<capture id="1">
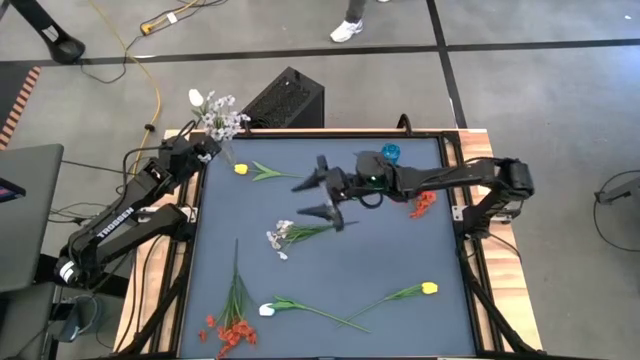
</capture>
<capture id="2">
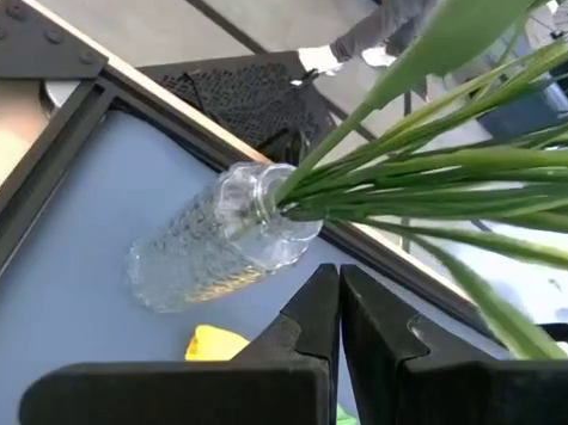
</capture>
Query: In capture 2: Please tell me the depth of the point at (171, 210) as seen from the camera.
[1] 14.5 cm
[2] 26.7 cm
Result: [2] 26.7 cm
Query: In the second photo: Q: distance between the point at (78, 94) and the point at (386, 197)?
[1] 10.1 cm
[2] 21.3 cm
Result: [2] 21.3 cm
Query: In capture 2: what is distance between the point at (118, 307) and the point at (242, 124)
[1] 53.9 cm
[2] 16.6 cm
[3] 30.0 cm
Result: [1] 53.9 cm
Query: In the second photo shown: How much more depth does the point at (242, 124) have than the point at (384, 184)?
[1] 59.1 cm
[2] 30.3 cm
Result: [1] 59.1 cm
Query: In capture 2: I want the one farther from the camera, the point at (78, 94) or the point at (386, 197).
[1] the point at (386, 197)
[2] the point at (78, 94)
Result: [2] the point at (78, 94)
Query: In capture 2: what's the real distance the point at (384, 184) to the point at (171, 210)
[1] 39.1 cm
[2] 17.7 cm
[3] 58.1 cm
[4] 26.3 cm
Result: [2] 17.7 cm
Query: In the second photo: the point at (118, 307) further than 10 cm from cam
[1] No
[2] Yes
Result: [2] Yes
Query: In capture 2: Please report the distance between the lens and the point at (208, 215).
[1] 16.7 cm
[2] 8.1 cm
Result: [1] 16.7 cm
